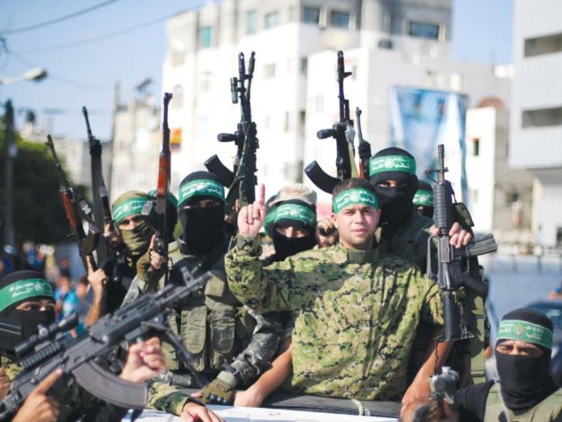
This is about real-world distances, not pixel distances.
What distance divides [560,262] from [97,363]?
32.1 meters

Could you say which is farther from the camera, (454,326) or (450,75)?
(450,75)

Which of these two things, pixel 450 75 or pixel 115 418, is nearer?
pixel 115 418

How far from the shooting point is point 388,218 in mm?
6013

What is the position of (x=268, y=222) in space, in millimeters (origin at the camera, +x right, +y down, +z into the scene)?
(-91, 83, 7011)

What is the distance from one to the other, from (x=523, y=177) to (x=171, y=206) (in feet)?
153

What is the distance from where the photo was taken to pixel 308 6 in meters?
53.9

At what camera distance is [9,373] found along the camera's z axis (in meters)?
5.04

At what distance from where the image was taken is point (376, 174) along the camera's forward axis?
6.09 meters

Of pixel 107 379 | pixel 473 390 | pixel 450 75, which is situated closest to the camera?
pixel 107 379

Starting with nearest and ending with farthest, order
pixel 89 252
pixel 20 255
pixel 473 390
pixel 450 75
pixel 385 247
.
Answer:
pixel 473 390, pixel 385 247, pixel 89 252, pixel 20 255, pixel 450 75

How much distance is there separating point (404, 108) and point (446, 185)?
25093 mm

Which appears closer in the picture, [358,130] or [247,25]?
[358,130]

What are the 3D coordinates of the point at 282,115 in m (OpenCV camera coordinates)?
(0.06, -5.06, 53.29)

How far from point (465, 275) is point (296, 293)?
93cm

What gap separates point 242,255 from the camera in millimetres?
4857

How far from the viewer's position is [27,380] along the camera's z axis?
12.9 ft

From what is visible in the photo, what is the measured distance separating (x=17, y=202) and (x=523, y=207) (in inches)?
981

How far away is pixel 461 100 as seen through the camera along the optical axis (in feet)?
97.8

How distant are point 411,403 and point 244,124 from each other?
3.45 m

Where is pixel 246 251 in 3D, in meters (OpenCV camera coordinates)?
(-0.17, 0.20, 4.86)

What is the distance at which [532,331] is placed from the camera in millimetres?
4581

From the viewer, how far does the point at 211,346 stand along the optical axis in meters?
5.64
